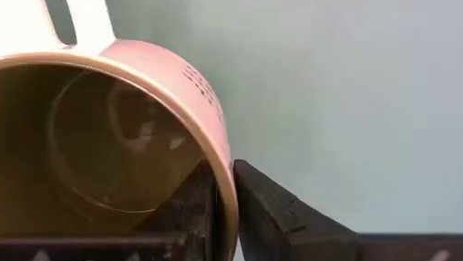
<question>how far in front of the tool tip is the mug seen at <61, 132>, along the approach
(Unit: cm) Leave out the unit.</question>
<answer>3.1</answer>
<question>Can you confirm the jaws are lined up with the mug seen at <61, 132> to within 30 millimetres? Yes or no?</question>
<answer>No</answer>
